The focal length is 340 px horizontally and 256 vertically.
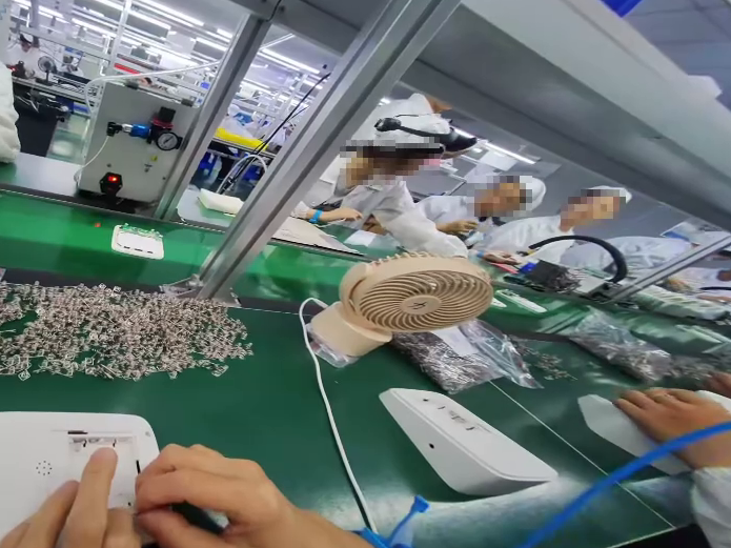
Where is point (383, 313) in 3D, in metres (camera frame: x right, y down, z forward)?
(0.020, 0.064, 0.496)

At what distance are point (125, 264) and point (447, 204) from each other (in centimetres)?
179.1

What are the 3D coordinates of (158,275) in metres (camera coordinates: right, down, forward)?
(-0.451, 0.006, 0.734)

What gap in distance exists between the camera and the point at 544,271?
212.4cm

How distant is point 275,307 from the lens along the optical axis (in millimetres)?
563

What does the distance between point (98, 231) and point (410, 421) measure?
2.238ft

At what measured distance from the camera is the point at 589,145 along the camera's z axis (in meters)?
1.112

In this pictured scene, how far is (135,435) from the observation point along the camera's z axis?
0.663 feet

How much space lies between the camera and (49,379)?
366 mm

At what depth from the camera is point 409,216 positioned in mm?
1561

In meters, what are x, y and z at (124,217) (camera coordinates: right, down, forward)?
(-0.463, -0.169, 0.608)

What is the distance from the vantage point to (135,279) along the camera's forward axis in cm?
71.1

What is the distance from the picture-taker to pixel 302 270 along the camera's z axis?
1.560m

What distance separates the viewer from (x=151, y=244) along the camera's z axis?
19.92 inches
